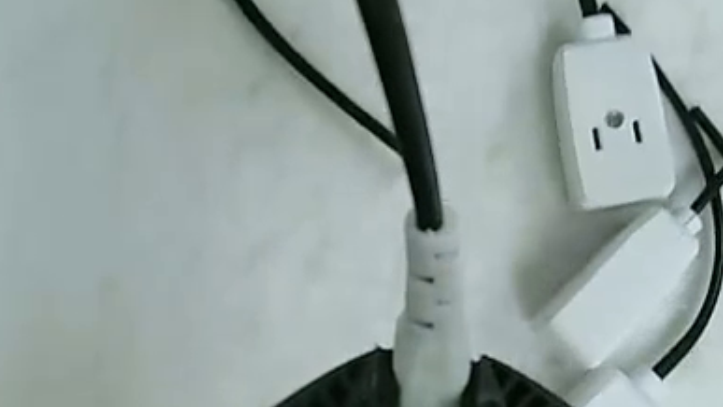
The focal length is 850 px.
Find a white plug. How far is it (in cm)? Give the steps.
Pixel: (615, 154)
Edge pixels: (592, 16), (625, 201)
Size in the image = √((625 − 592)² + (201 − 16)²) = 188 px
True size ≈ 5.8 cm
Depth = focal length × true size / size in the image = 850 × 5.8 / 188 = 26.2 cm
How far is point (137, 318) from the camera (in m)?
0.27
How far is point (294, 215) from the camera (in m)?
0.27
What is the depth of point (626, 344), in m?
0.26
